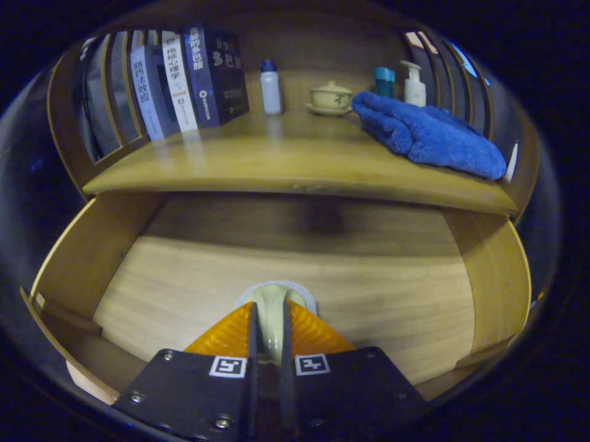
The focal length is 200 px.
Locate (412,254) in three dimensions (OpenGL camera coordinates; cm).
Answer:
(15.8, -4.8, -23.3)

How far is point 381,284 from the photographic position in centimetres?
20.1

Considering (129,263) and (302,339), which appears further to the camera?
(129,263)

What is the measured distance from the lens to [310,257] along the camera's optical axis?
0.229 metres

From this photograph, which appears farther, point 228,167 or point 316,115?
point 316,115

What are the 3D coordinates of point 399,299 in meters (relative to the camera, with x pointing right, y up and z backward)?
(0.118, -0.096, -0.185)

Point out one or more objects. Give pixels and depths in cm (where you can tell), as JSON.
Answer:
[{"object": "saucer", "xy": [329, 112], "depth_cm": 28.1}, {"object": "wooden drawer", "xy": [75, 270]}, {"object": "white pump bottle", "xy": [414, 83]}, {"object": "small white bottle", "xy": [271, 87], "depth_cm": 26.2}, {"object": "blue towel", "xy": [428, 135]}, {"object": "countertop", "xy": [265, 166], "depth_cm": 15.0}]

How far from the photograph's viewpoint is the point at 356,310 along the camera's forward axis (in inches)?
6.99

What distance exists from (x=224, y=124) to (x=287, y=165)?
209 millimetres

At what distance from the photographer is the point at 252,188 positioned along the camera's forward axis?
138mm

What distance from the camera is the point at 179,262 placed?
0.698 ft

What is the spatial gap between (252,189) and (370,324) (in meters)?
0.179

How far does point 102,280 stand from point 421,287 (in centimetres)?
41.1

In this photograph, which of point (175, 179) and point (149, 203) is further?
point (149, 203)

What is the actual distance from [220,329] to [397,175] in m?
0.177

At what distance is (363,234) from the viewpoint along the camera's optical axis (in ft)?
0.847

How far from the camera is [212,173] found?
0.467ft

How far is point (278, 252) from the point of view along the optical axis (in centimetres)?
23.3
